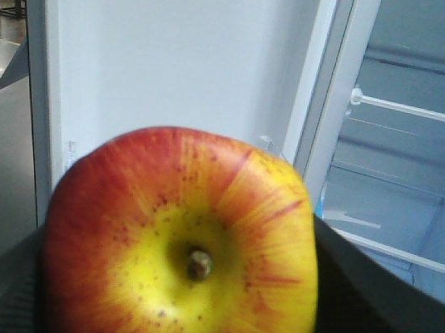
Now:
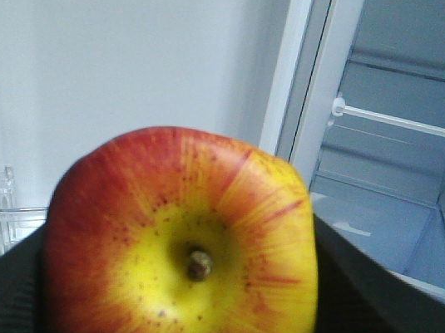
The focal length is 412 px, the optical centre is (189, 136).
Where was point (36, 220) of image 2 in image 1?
hidden
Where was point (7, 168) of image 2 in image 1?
[71, 143]
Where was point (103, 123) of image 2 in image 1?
[152, 107]
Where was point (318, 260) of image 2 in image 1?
on the gripper
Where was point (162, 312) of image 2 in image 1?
moved
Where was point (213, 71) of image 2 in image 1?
[249, 62]
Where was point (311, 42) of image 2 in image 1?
[335, 36]
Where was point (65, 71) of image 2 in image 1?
[123, 61]
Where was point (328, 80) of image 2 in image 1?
[348, 71]
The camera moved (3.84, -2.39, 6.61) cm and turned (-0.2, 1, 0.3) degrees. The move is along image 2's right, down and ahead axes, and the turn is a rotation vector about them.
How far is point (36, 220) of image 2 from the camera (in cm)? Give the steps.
Same point in image 1: hidden, so can't triangulate
Depth ~ 47.1 cm
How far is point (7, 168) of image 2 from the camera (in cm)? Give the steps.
Same point in image 1: (71, 143)
Lens distortion: small
With the camera's turn undone = (71, 143) rotated by (0.2, -1, -0.3) degrees = (63, 142)
Disparity in x = 63 - 7 = 56 px
Pixels from centre = 63 - 189 = -126 px
Depth = (focal length * move right - pixels from centre * move ahead) / disparity = (412 * 3.84 - (-126) * 6.61) / 56 = (1582.08 - (-832.86)) / 56 = 2414.94 / 56 = 43.1 cm
